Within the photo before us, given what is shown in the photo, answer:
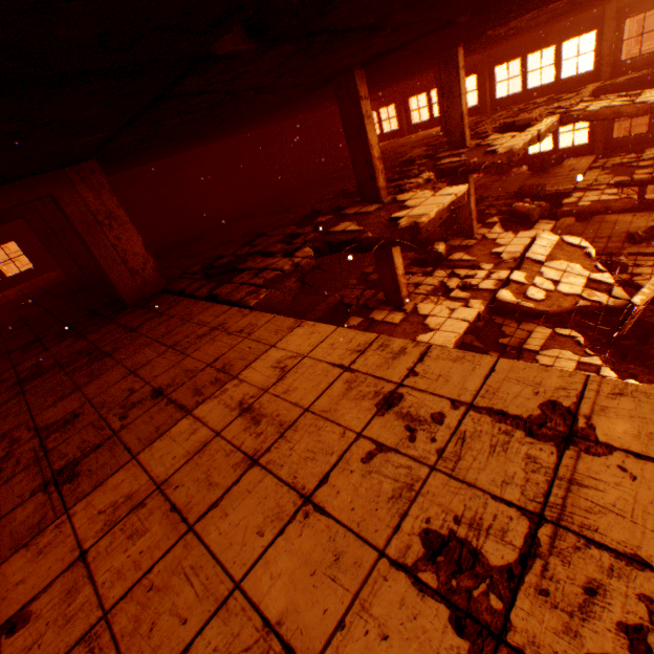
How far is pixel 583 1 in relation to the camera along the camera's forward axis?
10.1 meters

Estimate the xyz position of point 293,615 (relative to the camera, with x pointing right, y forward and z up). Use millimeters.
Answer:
(-156, 1568, -1365)

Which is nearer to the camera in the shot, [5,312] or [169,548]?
[169,548]

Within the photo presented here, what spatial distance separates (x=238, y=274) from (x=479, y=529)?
622 centimetres

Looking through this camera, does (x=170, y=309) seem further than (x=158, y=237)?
No

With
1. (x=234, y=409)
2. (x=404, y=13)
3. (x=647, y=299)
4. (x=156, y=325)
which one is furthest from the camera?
(x=647, y=299)

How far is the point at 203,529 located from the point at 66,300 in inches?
416

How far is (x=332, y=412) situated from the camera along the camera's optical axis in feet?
8.63

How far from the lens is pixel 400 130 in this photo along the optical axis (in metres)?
21.4

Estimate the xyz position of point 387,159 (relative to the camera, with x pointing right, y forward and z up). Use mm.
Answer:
(2621, 14671, 7253)

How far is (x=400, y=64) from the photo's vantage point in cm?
899

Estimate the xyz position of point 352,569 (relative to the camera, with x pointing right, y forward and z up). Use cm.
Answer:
(13, 166, -121)

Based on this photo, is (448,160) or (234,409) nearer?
(234,409)

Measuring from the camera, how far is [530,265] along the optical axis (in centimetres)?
971

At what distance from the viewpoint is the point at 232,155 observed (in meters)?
13.4

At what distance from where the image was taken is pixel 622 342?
42.1 ft

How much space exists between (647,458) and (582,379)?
1.97 feet

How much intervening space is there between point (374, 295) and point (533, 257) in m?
4.74

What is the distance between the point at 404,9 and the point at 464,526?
16.6 feet

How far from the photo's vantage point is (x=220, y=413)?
305 cm

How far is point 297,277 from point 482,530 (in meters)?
4.75

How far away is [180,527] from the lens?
2159 mm

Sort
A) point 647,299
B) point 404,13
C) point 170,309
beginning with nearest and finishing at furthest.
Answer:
1. point 404,13
2. point 170,309
3. point 647,299
